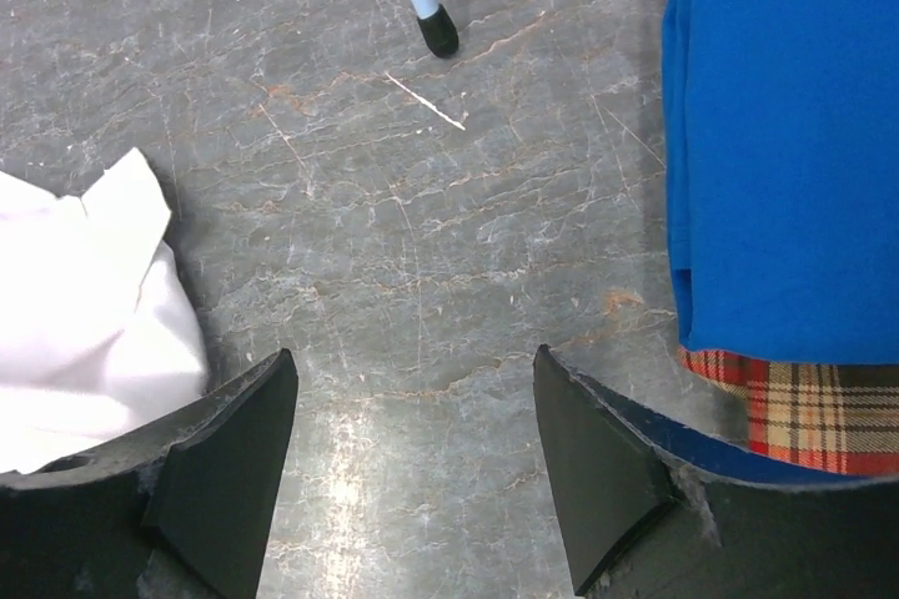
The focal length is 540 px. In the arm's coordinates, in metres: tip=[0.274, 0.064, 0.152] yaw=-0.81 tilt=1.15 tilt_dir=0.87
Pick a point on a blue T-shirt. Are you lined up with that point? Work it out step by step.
Blue T-shirt: at (804, 175)
Where the gripper would land, going straight down: (482, 398)
Error right in the picture ≈ 0.128 m
Error up in the picture ≈ 0.068 m
Picture right, in the arm's axes = (cos(yaw), sin(yaw)) = (cos(-0.81), sin(-0.81)) = (0.689, -0.724)
Picture up, in the arm's axes = (-sin(yaw), cos(yaw)) = (0.724, 0.689)
Move = error right × picture right + error up × picture up = 0.128 × (0.689, -0.724) + 0.068 × (0.724, 0.689) = (0.137, -0.046) m
Goal = tip + move = (0.274, 0.064) + (0.137, -0.046) = (0.411, 0.018) m
Distance to move = √(0.137² + (-0.046)²) = 0.145 m
Lined up (within 0.02 m)? 0.145 ≥ 0.02, so no
